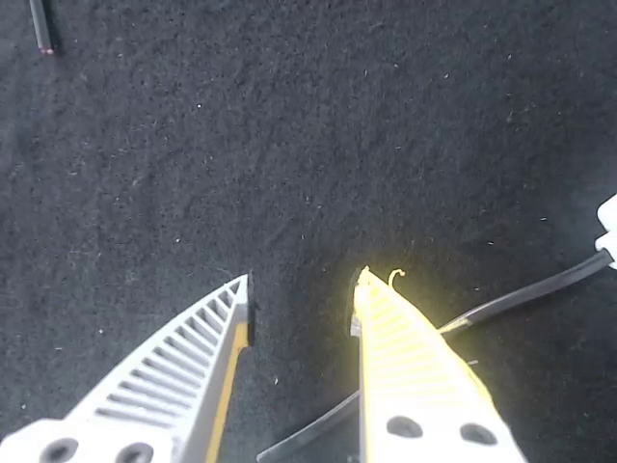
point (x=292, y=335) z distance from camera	0.150 m
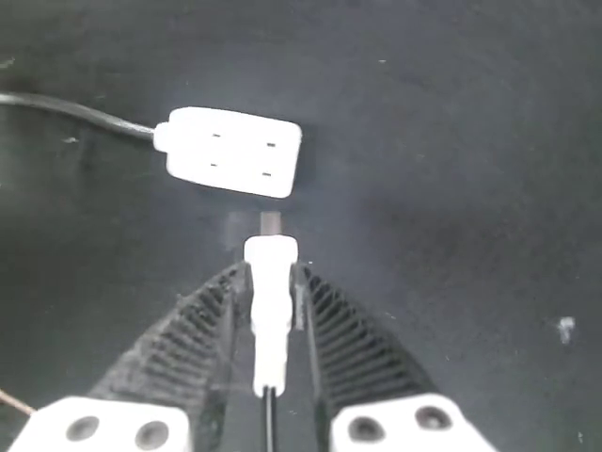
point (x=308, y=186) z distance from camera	0.189 m
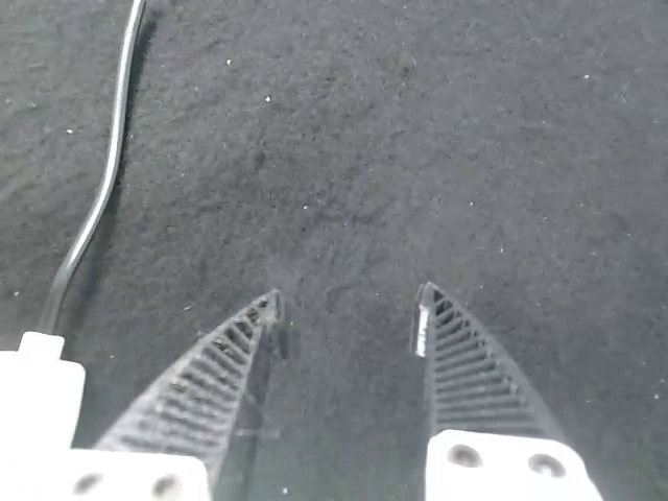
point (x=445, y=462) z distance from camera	0.075 m
